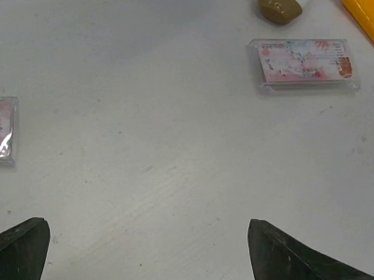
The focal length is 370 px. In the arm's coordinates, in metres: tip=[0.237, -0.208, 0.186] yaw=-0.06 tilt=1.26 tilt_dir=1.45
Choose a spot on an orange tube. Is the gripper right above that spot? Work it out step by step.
Orange tube: at (371, 16)
Spot straight below the gripper: (117, 279)
Error right in the image ~ 0.279 m
Error up in the image ~ 0.300 m
Image right, in the arm's axes = (cos(yaw), sin(yaw)) = (cos(-0.06), sin(-0.06)) = (0.998, -0.060)
Image up, in the arm's axes = (-sin(yaw), cos(yaw)) = (0.060, 0.998)
Move = error right * image right + error up * image up = 0.279 * (0.998, -0.060) + 0.300 * (0.060, 0.998) = (0.296, 0.283) m
New position = tip + move = (0.237, -0.208) + (0.296, 0.283) = (0.533, 0.075) m
Distance to move = sqrt(0.296**2 + 0.283**2) = 0.410 m
Lined up (within 0.02 m)? 0.410 >= 0.02, so no
